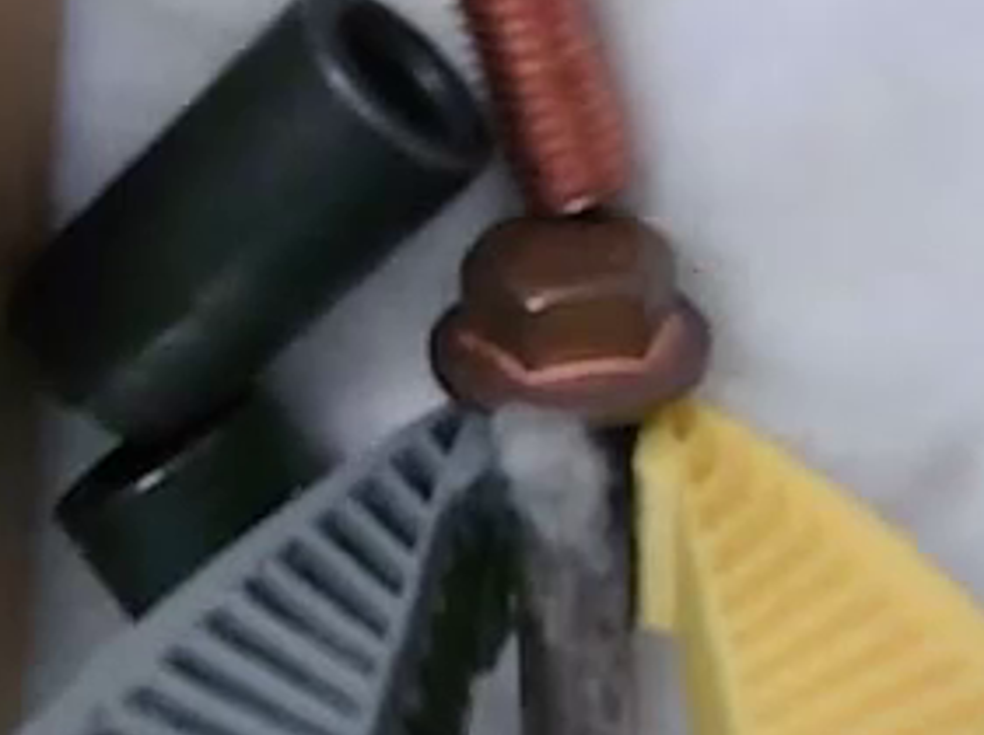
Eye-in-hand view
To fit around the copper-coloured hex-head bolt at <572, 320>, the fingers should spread 2.0 centimetres.
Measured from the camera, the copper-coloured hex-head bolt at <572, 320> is 11.3 centimetres away.
